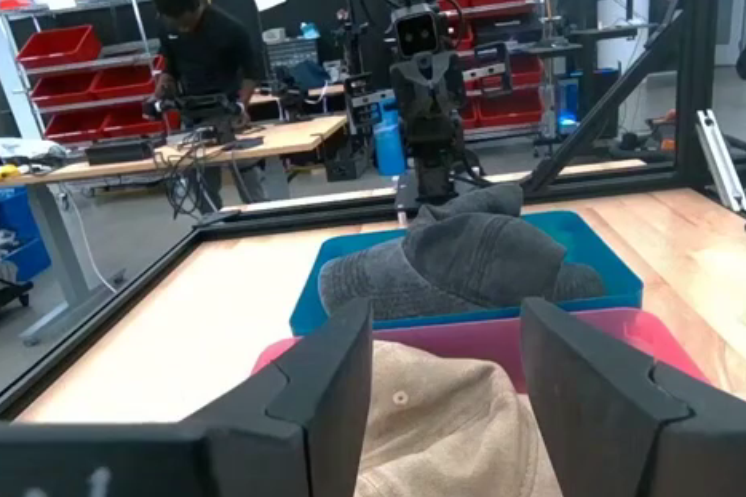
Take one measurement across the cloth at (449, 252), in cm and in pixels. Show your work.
Actual size ~ 19.5 cm
Edges: (324, 267), (552, 240)
Size in the image = sqrt((552 - 324)**2 + (267 - 240)**2) = 230 px
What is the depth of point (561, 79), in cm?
427.2
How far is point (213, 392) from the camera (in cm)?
44.6
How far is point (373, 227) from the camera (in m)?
0.785
